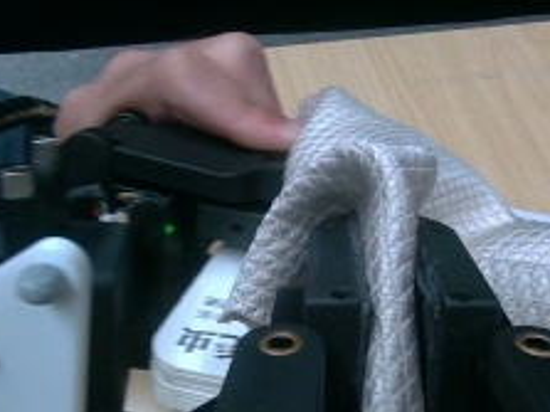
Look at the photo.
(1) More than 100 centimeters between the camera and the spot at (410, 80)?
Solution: no
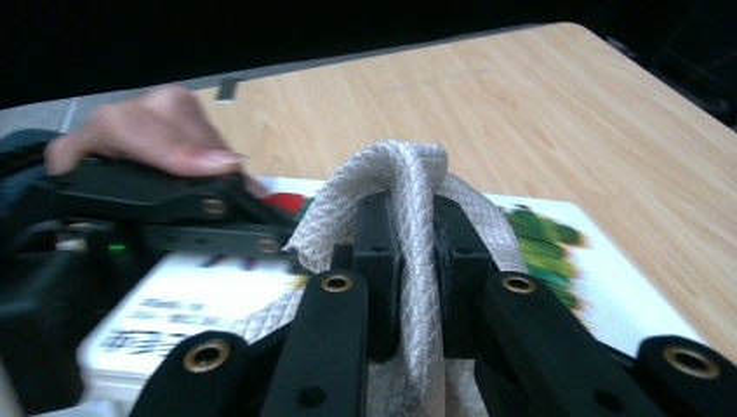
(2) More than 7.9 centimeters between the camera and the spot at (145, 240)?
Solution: yes
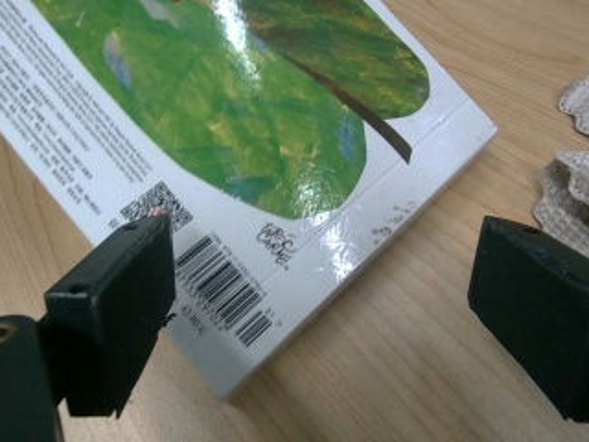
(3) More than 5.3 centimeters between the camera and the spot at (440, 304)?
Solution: yes
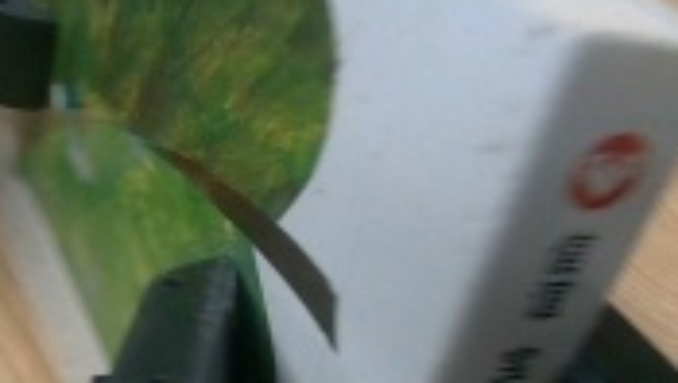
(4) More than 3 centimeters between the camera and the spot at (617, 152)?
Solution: yes
